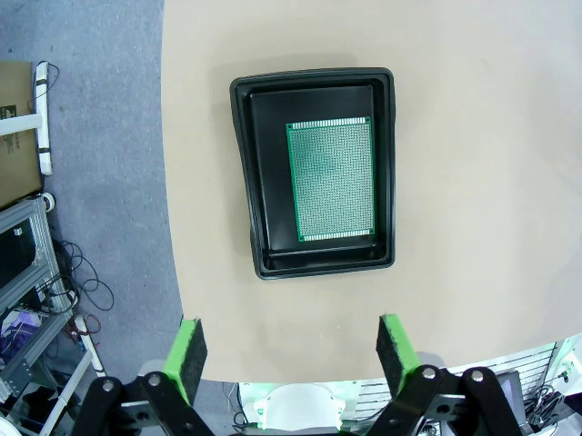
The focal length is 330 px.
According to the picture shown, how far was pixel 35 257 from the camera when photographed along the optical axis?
1.089 meters

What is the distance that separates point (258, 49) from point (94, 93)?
3.651 ft

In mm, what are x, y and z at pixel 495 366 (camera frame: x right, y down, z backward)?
(483, 340, -618)

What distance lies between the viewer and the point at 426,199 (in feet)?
1.066

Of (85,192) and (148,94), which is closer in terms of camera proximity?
(148,94)

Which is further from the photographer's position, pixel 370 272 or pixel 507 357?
pixel 507 357

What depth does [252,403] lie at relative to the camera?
0.601 metres

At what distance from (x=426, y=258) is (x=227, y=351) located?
26.8cm

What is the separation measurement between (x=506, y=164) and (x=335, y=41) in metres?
0.232

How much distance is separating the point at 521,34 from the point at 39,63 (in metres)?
1.550

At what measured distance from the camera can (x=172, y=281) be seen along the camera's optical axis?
1.337 meters

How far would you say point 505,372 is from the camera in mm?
631

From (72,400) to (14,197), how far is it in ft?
5.171

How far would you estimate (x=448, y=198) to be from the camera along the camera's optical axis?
1.066 feet

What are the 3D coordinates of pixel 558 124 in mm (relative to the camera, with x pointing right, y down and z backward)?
(329, -120, -293)

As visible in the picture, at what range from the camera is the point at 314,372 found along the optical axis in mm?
407

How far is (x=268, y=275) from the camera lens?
32.0 cm

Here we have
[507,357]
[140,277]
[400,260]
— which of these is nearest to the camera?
[400,260]

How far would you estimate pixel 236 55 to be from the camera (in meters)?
0.272

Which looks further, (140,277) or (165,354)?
(165,354)

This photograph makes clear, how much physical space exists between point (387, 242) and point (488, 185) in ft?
0.464

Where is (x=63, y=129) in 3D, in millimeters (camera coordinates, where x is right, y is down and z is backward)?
(-932, -383, -1079)

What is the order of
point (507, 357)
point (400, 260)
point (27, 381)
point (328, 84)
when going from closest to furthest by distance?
point (328, 84) → point (400, 260) → point (507, 357) → point (27, 381)
